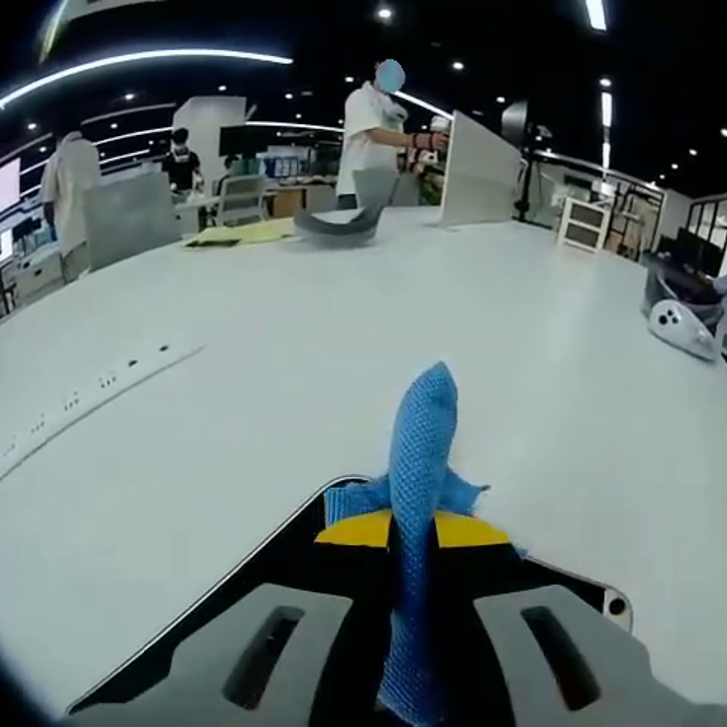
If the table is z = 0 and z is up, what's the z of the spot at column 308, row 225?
0.042 meters.
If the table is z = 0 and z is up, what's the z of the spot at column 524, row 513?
0.000 meters.
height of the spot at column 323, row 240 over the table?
0.015 meters.
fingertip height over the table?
0.020 meters.
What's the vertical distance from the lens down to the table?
0.132 meters.
